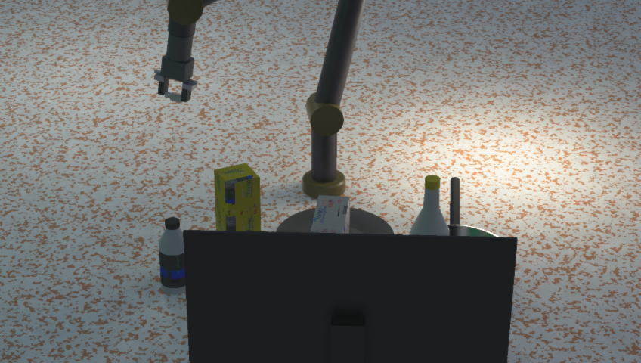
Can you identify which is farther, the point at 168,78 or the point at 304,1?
the point at 304,1

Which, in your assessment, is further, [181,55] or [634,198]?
[634,198]

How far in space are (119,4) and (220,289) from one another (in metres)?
2.202

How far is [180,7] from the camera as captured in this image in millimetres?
2905

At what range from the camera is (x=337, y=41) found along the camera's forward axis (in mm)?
3009

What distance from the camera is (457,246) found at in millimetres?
2174

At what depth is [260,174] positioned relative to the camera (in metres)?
3.276

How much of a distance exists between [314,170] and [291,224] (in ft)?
0.599

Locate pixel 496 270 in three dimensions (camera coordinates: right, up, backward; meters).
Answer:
(0.281, -0.142, -2.192)

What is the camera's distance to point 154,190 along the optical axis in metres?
3.200

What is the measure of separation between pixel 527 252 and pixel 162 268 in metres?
0.789

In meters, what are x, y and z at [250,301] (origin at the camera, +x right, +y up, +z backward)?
(-0.114, -0.195, -2.237)

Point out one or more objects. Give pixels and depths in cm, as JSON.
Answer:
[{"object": "box", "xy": [237, 199], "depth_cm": 283.3}]

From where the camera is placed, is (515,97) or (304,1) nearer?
(515,97)

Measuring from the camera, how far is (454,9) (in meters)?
4.237

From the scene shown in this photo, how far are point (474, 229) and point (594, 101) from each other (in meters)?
0.848

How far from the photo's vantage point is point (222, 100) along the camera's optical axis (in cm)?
364.4

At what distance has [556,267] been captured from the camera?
2913 mm
